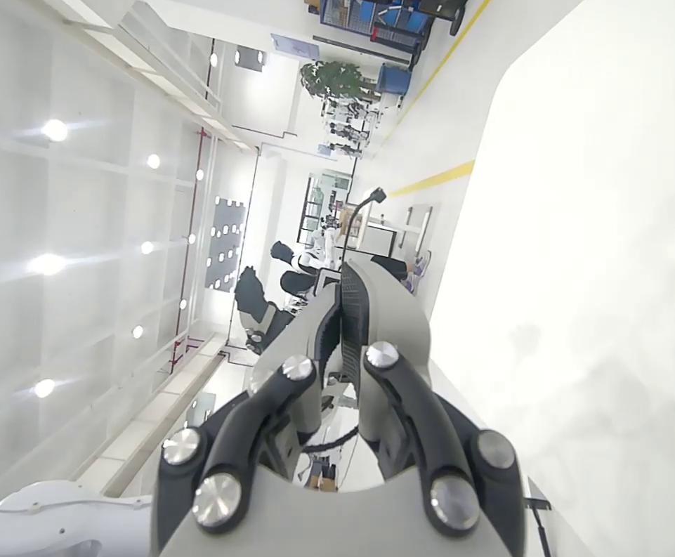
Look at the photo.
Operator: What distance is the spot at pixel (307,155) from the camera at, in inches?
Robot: 272.0in
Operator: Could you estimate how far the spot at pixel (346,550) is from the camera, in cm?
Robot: 5.3cm
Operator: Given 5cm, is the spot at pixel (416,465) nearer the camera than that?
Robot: nope
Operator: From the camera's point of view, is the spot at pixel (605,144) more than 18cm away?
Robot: yep
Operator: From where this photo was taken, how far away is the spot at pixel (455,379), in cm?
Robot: 53.4cm
